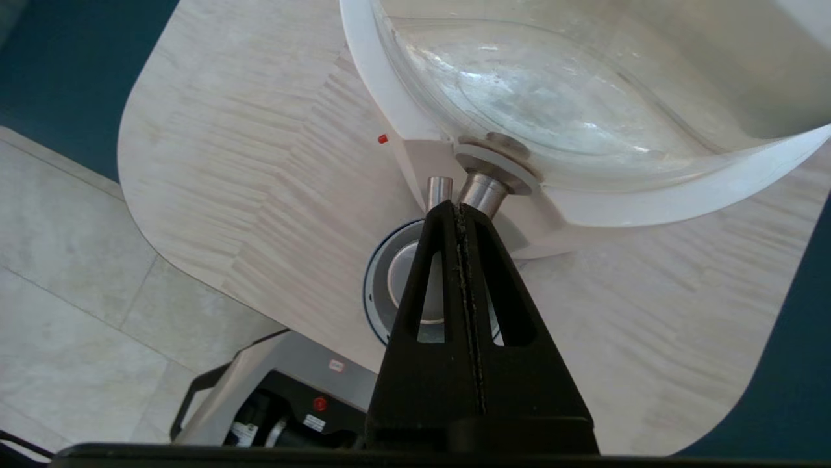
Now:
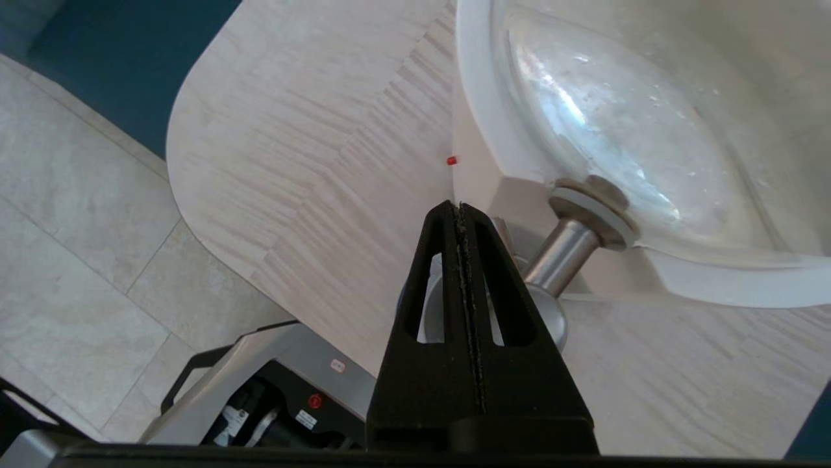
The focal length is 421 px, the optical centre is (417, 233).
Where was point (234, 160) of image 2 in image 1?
[188, 175]
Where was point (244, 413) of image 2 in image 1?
[253, 427]
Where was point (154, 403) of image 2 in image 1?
[164, 431]
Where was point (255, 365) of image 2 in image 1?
[256, 378]
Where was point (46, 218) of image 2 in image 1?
[26, 266]
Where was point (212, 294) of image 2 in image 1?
[205, 316]
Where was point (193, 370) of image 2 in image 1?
[196, 393]
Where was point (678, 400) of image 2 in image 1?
[649, 338]
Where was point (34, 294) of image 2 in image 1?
[26, 344]
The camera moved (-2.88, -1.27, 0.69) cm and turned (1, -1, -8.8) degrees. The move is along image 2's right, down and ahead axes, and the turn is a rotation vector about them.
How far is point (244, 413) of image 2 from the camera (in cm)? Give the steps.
Match in image 1: (253, 427)
Lens distortion: small
Corrected for the turn = (253, 427) rotated by (-1, 1, 8.8) degrees = (232, 408)
Disparity in x = 232 − 244 = -12 px
Pixels from centre = 232 − 417 = -185 px
Depth = (focal length × move right − pixels from centre × move ahead) / disparity = (421 × (-2.88) − (-185) × 0.69) / (-12) = (-1212.48 − (-127.65)) / (-12) = -1084.83 / (-12) = 90.4 cm
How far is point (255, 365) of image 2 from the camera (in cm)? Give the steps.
Match in image 1: (256, 378)
Lens distortion: small
Corrected for the turn = (256, 378) rotated by (-1, 1, 8.8) degrees = (243, 359)
Disparity in x = 243 − 255 = -12 px
Pixels from centre = 243 − 417 = -174 px
Depth = (focal length × move right − pixels from centre × move ahead) / disparity = (421 × (-2.88) − (-174) × 0.69) / (-12) = (-1212.48 − (-120.06)) / (-12) = -1092.42 / (-12) = 91.0 cm
